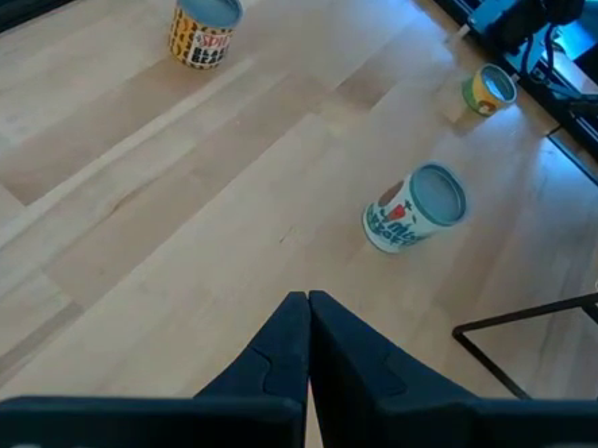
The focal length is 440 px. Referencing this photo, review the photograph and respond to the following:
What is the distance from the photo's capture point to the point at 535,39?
73.0cm

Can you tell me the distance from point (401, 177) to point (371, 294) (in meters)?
0.158

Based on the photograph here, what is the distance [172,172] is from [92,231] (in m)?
0.092

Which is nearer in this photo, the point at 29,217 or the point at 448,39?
the point at 29,217

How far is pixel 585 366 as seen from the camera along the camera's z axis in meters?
0.542

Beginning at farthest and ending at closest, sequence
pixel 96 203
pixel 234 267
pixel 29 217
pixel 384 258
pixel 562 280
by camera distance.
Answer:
pixel 562 280 → pixel 384 258 → pixel 234 267 → pixel 96 203 → pixel 29 217

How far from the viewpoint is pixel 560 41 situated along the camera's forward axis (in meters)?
0.777

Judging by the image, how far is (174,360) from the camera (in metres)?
0.338

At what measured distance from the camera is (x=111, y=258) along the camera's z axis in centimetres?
34.5

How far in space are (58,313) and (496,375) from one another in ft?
1.418

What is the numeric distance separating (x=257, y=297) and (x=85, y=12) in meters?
0.330

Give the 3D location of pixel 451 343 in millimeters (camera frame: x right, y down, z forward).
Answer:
(158, 125, 467)

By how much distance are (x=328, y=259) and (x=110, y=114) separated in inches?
9.85

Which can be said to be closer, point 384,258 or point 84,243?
point 84,243

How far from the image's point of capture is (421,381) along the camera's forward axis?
2.51 inches

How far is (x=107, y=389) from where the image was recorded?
1.015 feet

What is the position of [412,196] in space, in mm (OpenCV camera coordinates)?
(103, -25, 412)

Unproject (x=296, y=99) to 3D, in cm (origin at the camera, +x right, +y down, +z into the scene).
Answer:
(-0.4, -14.2, 50.1)

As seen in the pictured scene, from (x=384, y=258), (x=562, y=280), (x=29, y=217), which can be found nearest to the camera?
(x=29, y=217)

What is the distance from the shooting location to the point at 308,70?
528 millimetres

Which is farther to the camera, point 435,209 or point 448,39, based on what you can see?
point 448,39

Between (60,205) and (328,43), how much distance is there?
384 mm

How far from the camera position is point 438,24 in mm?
690
